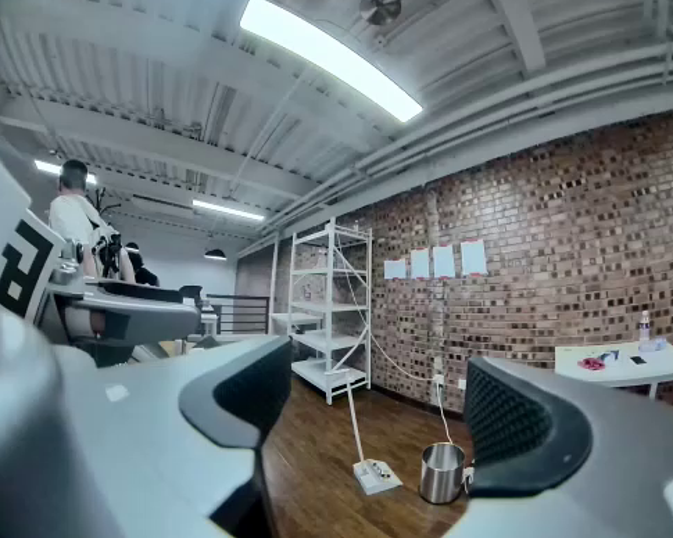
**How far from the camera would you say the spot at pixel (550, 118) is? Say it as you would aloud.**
Ninety-one centimetres.

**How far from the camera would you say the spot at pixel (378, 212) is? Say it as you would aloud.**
Two hundred fifty-two centimetres.

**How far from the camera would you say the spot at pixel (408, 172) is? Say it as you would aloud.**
Two hundred sixteen centimetres.

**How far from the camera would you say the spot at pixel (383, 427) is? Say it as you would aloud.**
One hundred sixty-one centimetres.

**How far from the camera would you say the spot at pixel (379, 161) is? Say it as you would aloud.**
Two hundred eight centimetres.

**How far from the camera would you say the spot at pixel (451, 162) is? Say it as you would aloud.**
One hundred seventy-one centimetres.

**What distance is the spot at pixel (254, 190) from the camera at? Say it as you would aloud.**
Three hundred seventy-four centimetres.

